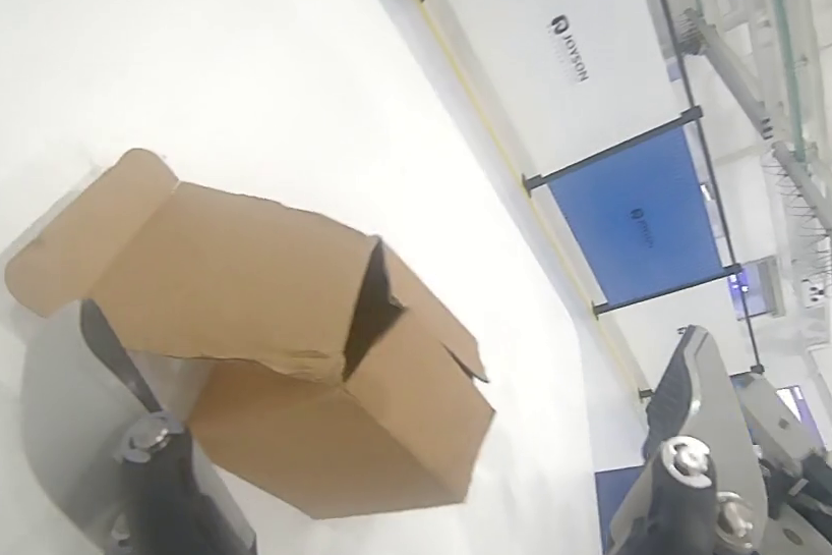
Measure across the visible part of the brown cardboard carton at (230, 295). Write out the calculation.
Physical size ≈ 17.0 cm
Edges: (94, 183), (466, 490)
Size in pixels = √((466 - 94)² + (490 - 183)²) = 482 px
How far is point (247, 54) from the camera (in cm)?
28.6
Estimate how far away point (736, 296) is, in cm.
383.7
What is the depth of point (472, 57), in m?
2.939
